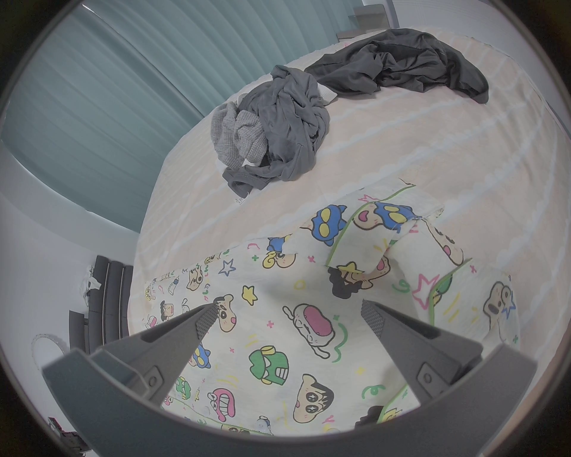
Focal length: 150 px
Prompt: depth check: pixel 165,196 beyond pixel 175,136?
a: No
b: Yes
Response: a

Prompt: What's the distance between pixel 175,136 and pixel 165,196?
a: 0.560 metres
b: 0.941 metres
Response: b

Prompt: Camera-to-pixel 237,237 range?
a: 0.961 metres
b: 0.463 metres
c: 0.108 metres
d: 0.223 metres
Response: d

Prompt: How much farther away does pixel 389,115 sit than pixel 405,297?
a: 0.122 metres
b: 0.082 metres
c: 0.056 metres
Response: b

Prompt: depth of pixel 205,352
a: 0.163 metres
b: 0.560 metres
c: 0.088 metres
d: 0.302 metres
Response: a

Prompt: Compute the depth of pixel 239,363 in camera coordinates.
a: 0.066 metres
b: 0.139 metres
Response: b

